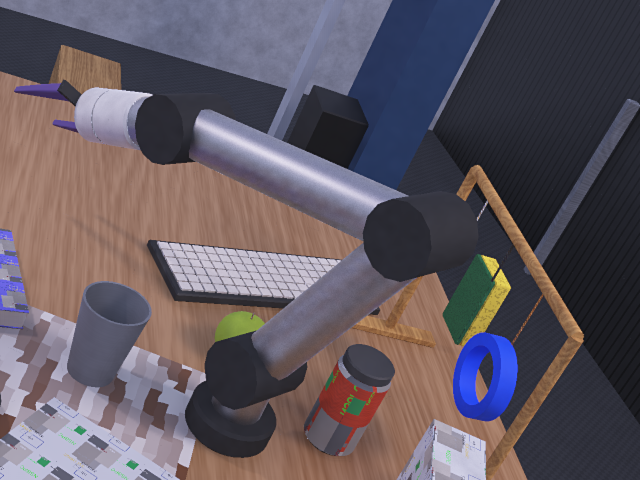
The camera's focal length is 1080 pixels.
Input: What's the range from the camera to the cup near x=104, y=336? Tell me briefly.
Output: The distance between the lens and the cup near x=104, y=336 is 1.23 m.
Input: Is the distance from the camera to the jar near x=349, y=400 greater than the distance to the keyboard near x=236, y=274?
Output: No.
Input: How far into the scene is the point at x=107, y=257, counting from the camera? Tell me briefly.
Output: From the viewpoint of this photo, the point at x=107, y=257 is 1.52 m away.
